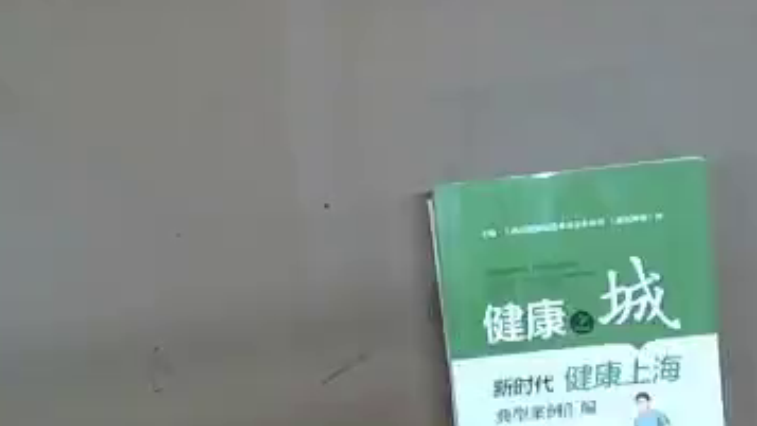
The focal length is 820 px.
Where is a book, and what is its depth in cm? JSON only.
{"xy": [575, 276], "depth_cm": 52.3}
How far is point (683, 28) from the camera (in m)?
0.55
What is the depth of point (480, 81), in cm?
55.6
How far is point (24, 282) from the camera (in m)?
0.56
